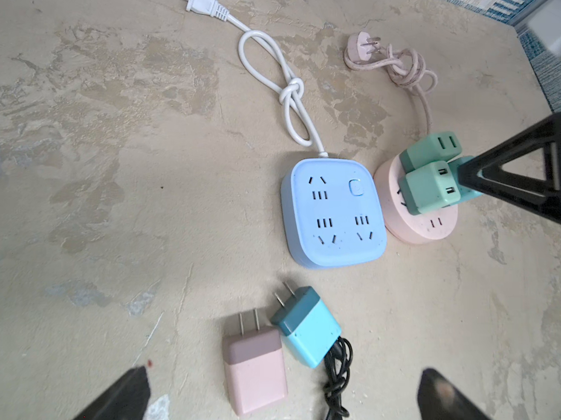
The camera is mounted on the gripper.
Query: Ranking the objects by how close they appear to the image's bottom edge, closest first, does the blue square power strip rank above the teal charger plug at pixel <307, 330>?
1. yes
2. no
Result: 2. no
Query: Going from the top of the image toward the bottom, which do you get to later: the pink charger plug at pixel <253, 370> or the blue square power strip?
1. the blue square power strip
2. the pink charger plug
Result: 2. the pink charger plug
